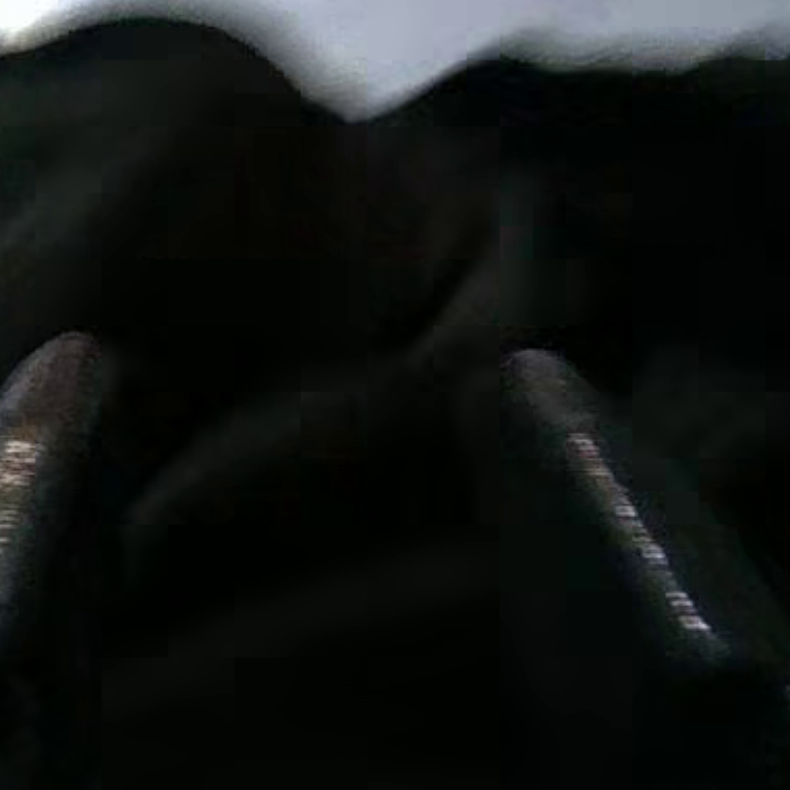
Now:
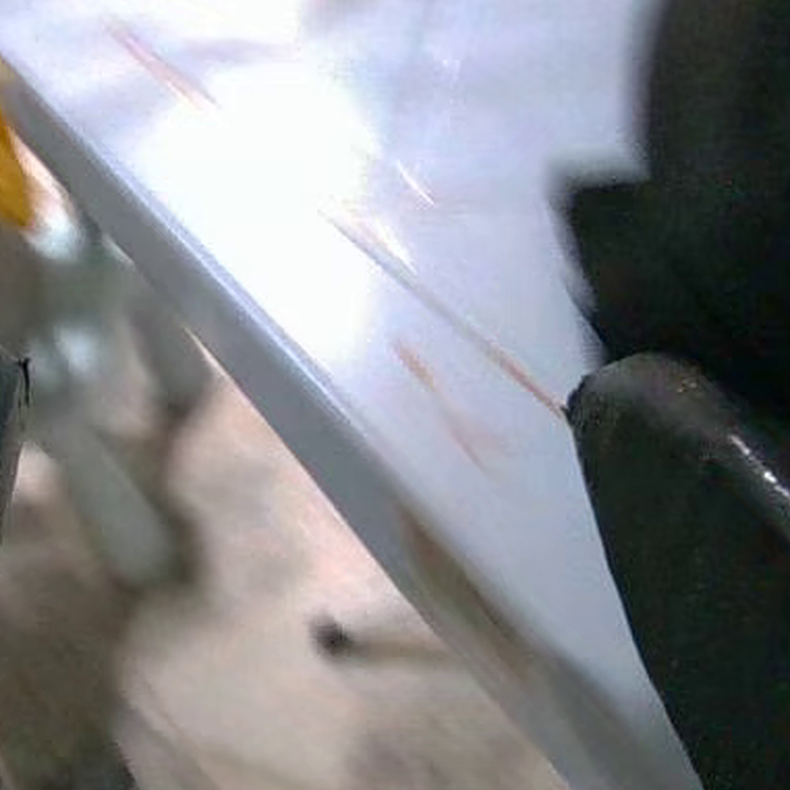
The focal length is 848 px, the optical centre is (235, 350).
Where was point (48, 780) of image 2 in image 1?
out of view
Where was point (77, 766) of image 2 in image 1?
out of view
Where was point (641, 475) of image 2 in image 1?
on the gripper
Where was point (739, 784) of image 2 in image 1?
on the gripper
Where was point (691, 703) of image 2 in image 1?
on the gripper
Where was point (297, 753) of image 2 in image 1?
out of view
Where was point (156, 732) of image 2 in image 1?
out of view
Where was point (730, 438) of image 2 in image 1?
on the gripper
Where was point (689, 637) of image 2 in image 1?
on the gripper
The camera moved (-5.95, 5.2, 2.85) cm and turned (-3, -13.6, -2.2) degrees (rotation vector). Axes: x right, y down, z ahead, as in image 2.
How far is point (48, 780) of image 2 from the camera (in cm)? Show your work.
Match in image 1: out of view, so can't triangulate
Depth ≈ 86.3 cm
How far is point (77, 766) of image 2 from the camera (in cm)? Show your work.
Match in image 1: out of view, so can't triangulate
Depth ≈ 86.7 cm
